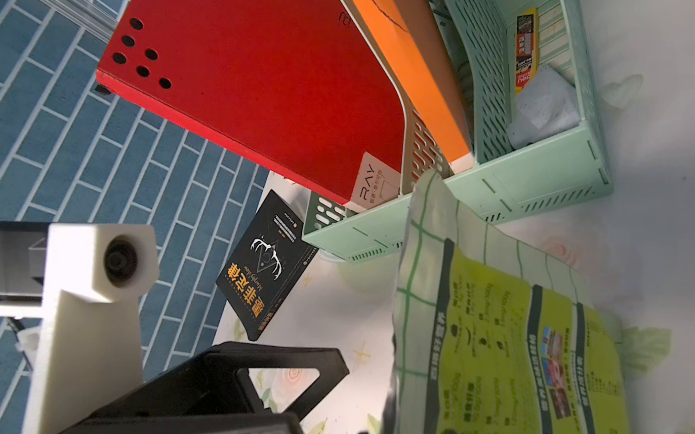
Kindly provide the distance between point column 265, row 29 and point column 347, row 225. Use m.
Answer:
Just about 0.193 metres.
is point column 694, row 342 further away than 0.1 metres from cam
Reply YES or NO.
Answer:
YES
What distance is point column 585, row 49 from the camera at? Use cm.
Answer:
Somewhere near 31.2 centimetres.
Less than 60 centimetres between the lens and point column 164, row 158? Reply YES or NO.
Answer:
NO
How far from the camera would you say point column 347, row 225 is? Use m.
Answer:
It's about 0.385 metres away.
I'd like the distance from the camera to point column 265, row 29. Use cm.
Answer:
Roughly 34.9 centimetres.
